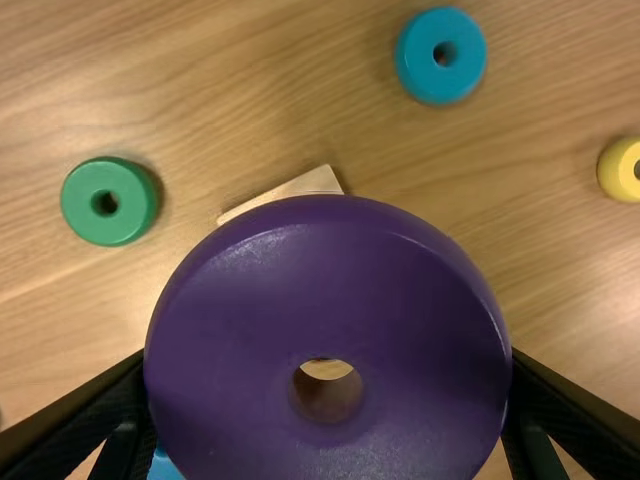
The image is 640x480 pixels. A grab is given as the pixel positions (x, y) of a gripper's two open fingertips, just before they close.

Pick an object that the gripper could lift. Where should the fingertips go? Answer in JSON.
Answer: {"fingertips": [[107, 143], [123, 259]]}

